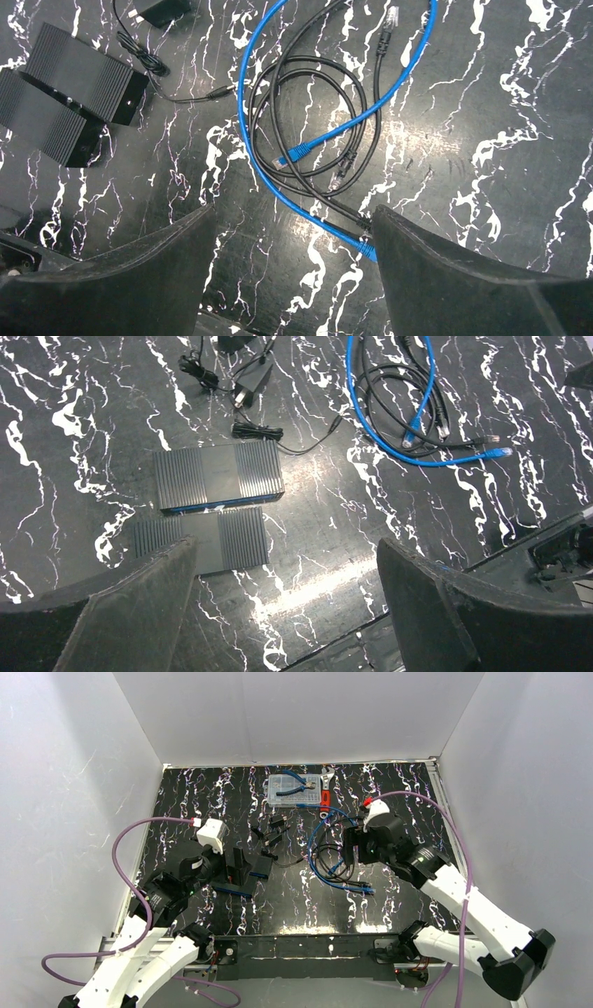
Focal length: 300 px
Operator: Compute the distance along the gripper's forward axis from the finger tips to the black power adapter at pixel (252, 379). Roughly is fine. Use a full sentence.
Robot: Counting only the direction the gripper points, the black power adapter at pixel (252, 379) is ahead of the jaw tips by 26 cm.
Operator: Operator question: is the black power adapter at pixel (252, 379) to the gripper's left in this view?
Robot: Yes
